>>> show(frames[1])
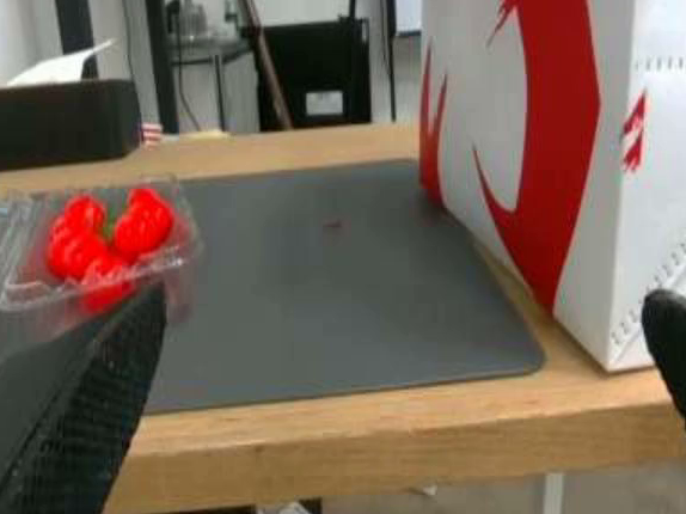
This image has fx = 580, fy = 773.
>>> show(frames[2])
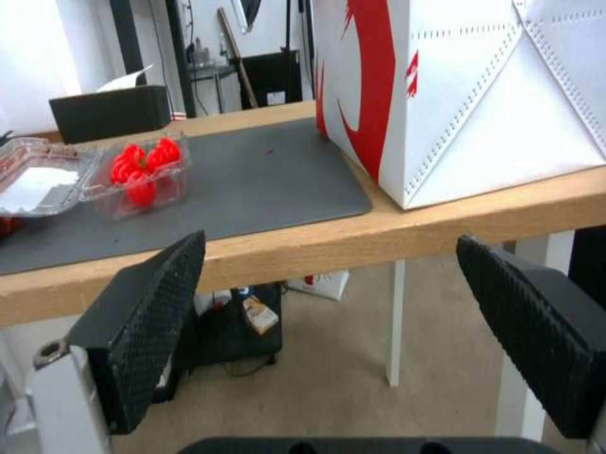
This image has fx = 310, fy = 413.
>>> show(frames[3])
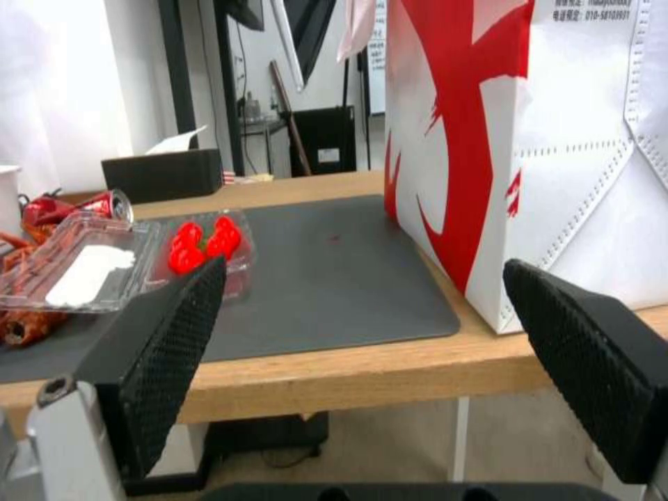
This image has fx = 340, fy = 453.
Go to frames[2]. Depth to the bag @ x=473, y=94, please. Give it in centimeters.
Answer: 21.4
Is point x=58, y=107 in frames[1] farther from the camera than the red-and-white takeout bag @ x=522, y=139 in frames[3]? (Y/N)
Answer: Y
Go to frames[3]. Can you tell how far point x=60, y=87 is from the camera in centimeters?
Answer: 75.2
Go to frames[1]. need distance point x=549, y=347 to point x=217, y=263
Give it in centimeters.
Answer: 22.1
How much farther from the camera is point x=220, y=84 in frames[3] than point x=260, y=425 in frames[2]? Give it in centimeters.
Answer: 25.2
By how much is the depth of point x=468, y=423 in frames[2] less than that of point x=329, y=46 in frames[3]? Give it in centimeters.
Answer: 164.0
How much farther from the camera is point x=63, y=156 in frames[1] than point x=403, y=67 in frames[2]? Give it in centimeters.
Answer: 53.2
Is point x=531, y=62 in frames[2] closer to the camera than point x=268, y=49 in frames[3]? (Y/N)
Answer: Y
